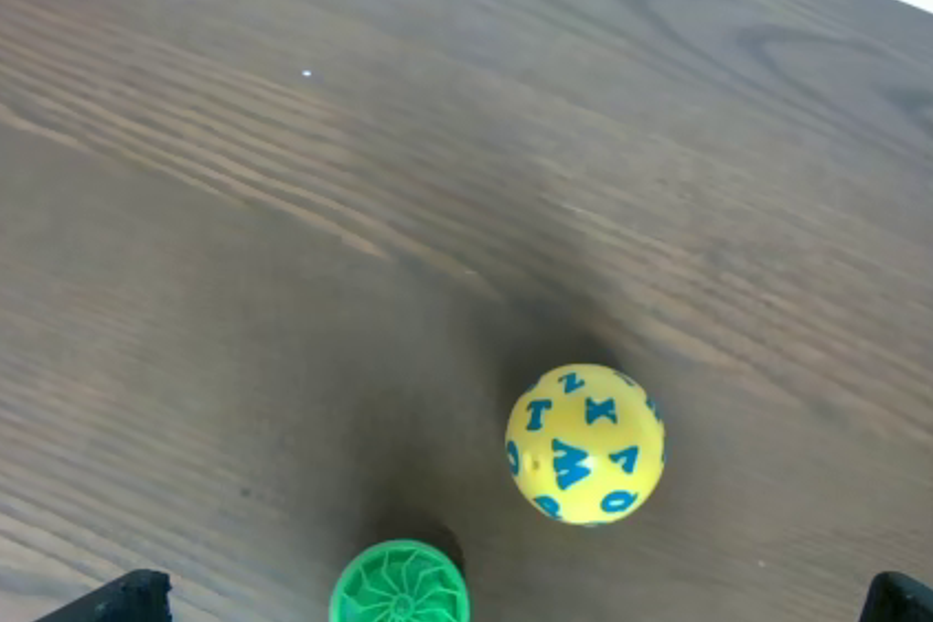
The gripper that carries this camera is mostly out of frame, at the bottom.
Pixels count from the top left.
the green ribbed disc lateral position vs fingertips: left: 39 millimetres
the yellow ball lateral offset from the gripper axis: right: 29 millimetres
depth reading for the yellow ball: 264 millimetres
